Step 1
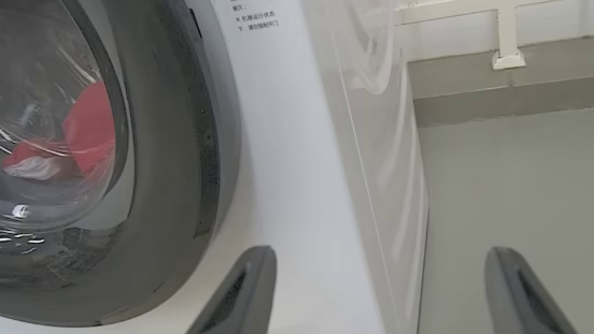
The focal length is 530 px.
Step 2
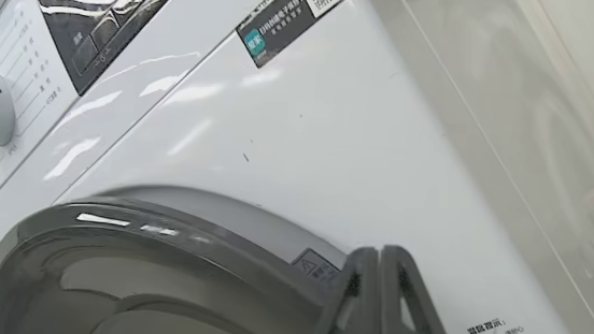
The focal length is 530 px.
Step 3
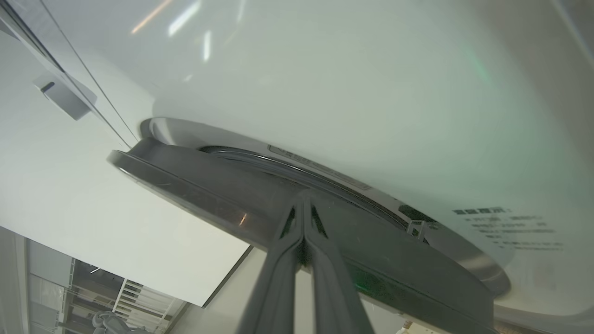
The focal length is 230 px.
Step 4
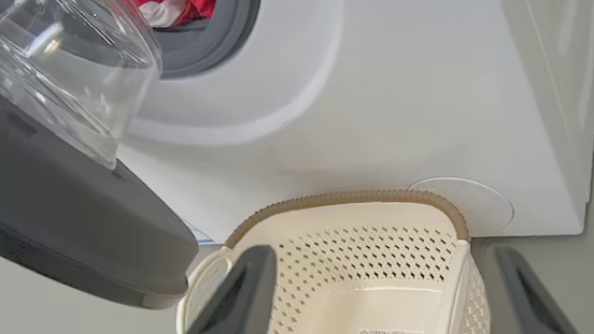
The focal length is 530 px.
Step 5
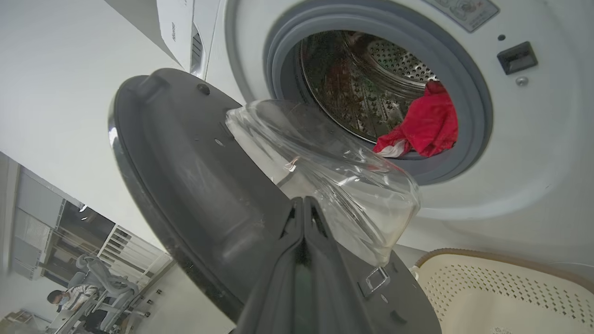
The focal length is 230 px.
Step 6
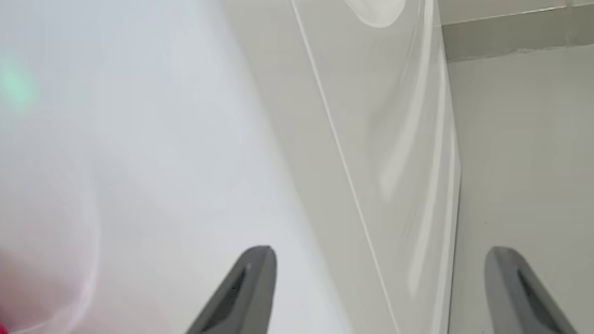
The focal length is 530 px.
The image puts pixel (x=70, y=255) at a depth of 29 centimeters.
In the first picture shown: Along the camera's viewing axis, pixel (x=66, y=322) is 55 centimeters out.
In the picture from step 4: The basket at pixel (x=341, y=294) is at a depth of 66 centimeters.
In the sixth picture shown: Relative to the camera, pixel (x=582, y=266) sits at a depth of 55 centimeters.
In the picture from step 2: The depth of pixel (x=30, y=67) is 41 centimeters.
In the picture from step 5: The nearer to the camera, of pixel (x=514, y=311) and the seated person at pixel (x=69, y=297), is pixel (x=514, y=311).
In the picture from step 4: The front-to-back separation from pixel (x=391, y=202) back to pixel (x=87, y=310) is 46 centimeters.
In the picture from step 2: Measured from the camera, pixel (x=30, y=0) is 39 centimeters away.
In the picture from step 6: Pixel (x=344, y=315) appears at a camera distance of 24 centimeters.
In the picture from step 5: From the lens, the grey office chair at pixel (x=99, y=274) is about 235 centimeters away.
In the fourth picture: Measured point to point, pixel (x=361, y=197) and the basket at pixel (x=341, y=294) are 17 centimeters apart.
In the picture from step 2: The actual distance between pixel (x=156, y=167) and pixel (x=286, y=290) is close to 13 centimeters.
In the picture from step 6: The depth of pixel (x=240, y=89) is 18 centimeters.
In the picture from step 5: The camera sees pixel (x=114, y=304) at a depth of 242 centimeters.
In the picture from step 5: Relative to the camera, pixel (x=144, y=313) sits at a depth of 259 centimeters.
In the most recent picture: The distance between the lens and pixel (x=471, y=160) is 75 centimeters.
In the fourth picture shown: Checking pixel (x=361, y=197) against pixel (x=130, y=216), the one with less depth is pixel (x=130, y=216).
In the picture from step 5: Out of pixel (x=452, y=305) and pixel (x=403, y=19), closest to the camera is pixel (x=403, y=19).
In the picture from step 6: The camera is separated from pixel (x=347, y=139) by 26 centimeters.
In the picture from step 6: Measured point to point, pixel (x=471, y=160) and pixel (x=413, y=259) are 41 centimeters apart.
